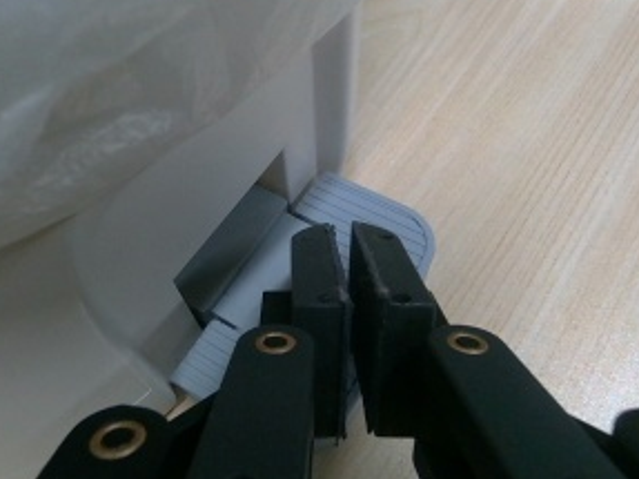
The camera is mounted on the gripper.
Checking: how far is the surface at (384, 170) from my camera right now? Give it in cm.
About 15.2 centimeters.
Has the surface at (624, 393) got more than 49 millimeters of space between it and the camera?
Yes.
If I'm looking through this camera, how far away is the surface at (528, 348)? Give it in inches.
About 4.6 inches.
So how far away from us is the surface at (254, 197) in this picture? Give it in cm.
About 10.8 centimeters.
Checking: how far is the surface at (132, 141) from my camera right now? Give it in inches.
About 1.8 inches.
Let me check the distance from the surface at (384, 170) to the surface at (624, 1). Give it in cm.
About 13.1 centimeters.
